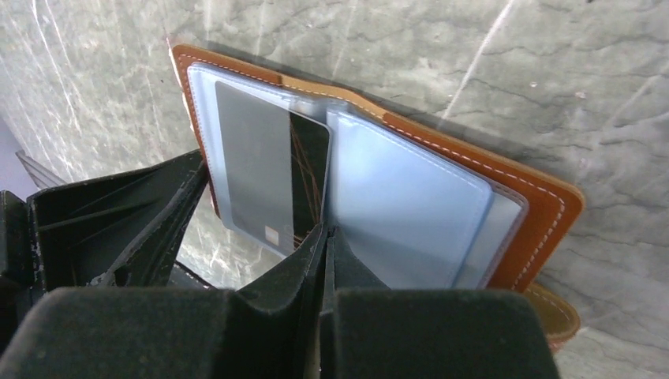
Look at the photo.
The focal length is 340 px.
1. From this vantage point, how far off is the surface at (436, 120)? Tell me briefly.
10.5 centimeters or so.
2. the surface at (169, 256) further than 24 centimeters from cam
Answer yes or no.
No.
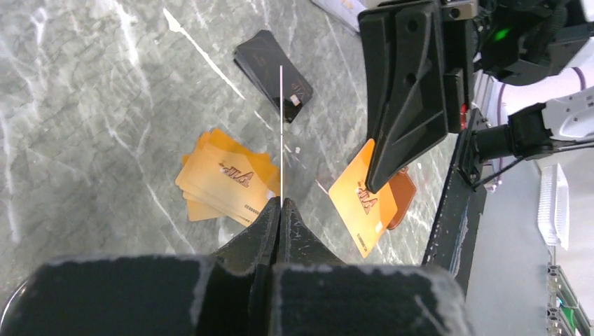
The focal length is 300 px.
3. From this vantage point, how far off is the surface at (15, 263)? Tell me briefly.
17.2 centimeters or so.
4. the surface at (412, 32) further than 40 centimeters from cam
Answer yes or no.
No.
